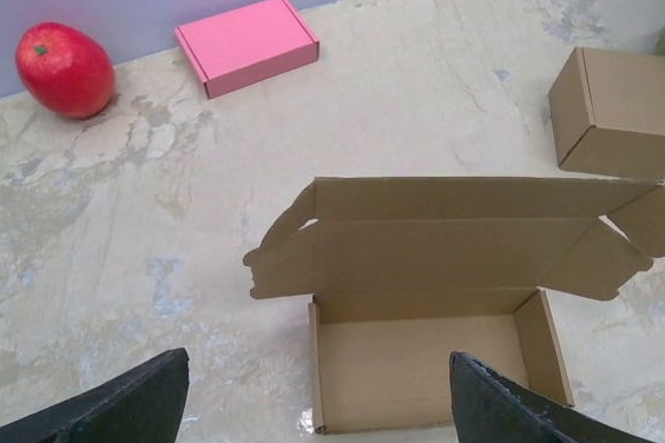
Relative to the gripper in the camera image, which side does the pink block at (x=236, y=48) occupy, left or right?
left
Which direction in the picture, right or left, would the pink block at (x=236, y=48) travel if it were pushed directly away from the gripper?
left
